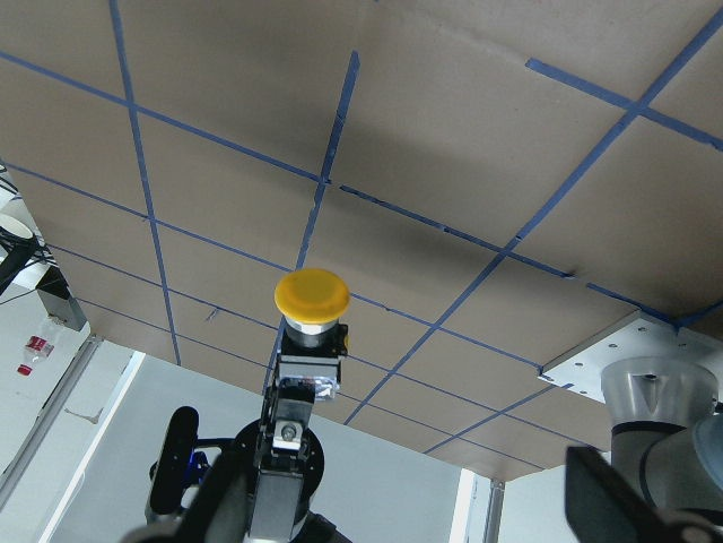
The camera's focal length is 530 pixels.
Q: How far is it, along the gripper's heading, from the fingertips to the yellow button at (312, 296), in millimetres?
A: 175mm
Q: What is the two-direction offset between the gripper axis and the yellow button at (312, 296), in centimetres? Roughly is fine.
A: 4cm left, then 2cm up
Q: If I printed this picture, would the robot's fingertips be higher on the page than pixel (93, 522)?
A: yes
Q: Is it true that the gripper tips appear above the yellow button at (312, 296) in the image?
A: no
